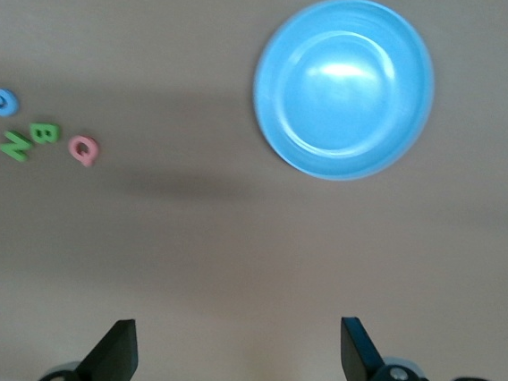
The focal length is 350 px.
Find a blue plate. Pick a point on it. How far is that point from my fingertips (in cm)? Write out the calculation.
Where the fingertips would meet: pixel (238, 324), depth ~ 16.4 cm
Blue plate: pixel (344, 88), depth ~ 40.9 cm
Forward = object depth - fingertip depth = 40.9 - 16.4 = 24.5 cm
Right of the fingertips ~ 10.9 cm
Down from the fingertips ~ -18.9 cm
Distance = sqrt(forward**2 + right**2 + down**2) = sqrt(24.5**2 + 10.9**2 + (-18.9)**2) = 32.8 cm
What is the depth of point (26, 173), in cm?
46.3
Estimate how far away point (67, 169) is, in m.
0.459
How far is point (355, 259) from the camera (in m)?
0.486
